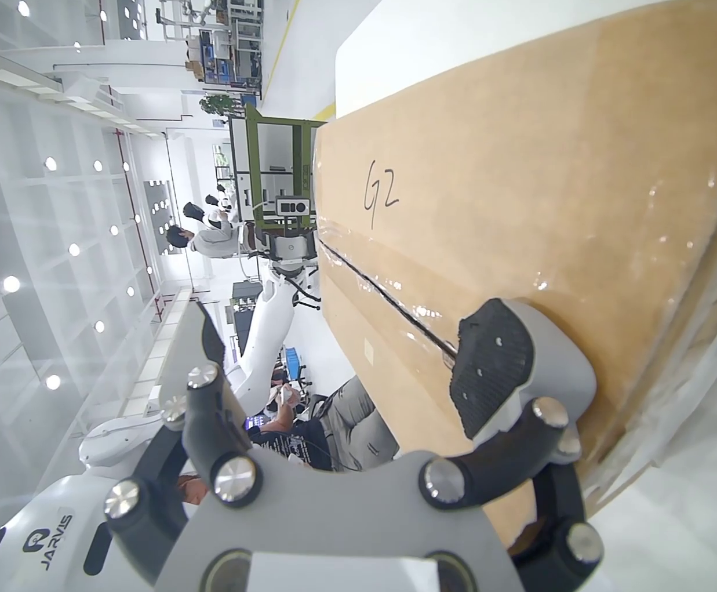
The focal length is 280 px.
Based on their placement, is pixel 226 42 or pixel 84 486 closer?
pixel 84 486

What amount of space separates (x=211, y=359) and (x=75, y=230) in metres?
8.389

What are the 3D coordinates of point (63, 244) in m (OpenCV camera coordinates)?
(-6.198, -1.070, 5.258)

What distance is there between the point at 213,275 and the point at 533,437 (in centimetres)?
720.6

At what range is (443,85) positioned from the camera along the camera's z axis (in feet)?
0.388

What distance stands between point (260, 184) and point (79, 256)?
6731 millimetres

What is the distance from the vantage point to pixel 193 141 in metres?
6.094

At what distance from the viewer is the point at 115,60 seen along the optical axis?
503.0cm

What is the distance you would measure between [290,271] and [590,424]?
49.4 centimetres

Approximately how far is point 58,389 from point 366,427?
6.784 metres

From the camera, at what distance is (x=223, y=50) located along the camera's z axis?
499.0cm

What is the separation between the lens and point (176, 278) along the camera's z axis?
6.633 meters

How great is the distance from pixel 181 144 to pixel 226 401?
26.587 feet

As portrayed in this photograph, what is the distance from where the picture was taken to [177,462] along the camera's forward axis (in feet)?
0.240

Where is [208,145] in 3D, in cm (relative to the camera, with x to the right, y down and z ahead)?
(-351.3, -351.3, 613.0)

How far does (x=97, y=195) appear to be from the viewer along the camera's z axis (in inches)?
238.74

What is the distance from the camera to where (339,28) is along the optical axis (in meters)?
1.968

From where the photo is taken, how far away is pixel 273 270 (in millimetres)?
537

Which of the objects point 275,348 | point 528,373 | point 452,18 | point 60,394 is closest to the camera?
point 528,373

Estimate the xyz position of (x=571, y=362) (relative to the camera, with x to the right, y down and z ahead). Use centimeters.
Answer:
(5.8, 1.8, 7.4)

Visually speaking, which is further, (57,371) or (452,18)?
(57,371)

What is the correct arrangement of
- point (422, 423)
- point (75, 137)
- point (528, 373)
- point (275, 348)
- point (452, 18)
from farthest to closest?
1. point (75, 137)
2. point (275, 348)
3. point (452, 18)
4. point (422, 423)
5. point (528, 373)

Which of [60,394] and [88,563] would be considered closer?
[88,563]
